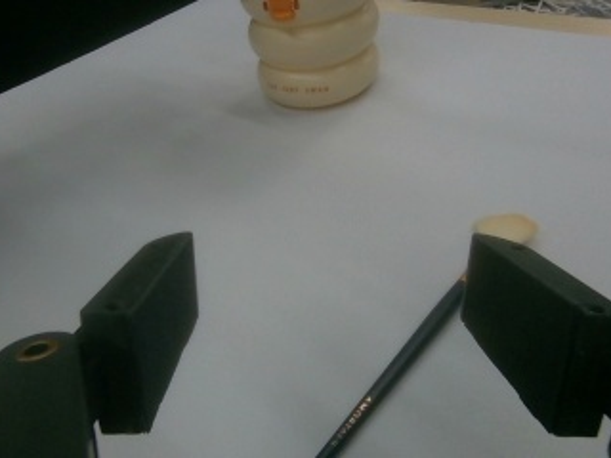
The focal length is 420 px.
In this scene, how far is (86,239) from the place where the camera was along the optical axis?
263mm

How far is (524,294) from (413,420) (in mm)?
99

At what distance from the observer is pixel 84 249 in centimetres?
25.6

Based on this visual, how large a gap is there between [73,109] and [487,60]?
0.387 m

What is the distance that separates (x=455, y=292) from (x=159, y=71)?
386mm

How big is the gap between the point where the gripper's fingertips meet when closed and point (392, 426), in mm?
88

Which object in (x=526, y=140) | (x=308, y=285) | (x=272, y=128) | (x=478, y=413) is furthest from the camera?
(x=272, y=128)

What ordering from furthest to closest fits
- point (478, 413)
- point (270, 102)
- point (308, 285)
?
1. point (270, 102)
2. point (308, 285)
3. point (478, 413)

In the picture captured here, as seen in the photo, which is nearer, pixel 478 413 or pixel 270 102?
pixel 478 413

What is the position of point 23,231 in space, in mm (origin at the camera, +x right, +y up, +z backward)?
(-194, -2, -277)

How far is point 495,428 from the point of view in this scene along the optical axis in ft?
0.504

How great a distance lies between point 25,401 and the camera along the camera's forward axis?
0.169ft

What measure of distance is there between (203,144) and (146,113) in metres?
0.091

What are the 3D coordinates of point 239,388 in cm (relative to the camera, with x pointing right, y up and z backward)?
(-2.9, -6.9, -17.8)

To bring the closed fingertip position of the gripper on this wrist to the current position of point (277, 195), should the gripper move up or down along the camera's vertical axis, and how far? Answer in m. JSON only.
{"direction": "up", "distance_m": 0.028}

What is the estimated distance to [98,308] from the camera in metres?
0.065

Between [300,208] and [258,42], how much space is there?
0.477 ft

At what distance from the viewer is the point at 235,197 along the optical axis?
0.891 feet

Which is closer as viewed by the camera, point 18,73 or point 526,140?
point 526,140

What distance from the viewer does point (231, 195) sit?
27.3 centimetres

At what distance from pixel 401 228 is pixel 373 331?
6.7cm

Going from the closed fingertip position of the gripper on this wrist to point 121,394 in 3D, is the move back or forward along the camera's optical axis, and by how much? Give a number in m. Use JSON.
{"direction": "back", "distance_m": 0.046}

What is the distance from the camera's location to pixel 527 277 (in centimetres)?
8.1

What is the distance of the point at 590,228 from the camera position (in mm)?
213

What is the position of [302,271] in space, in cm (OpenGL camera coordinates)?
(-0.2, -2.3, -22.0)

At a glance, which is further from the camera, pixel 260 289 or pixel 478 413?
pixel 260 289

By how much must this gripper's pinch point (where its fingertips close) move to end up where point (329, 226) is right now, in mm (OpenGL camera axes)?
(9, 8, -128)
